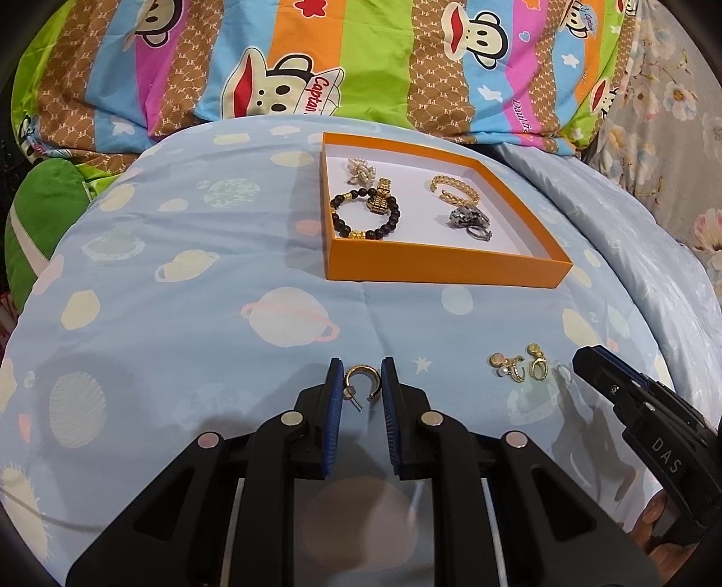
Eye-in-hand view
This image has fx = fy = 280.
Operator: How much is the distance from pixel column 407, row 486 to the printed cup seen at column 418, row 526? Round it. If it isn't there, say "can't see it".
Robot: can't see it
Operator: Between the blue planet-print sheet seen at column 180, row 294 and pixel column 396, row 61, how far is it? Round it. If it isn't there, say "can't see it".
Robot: Around 55 centimeters.
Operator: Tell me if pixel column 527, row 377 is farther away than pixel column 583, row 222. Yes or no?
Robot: no
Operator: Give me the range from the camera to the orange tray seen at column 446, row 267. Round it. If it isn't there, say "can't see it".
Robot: Depth: 17 centimeters.
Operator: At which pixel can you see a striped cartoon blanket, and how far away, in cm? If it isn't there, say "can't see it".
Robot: column 361, row 59, 38 centimeters
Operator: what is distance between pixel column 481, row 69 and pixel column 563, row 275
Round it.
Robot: 58 centimeters or so.
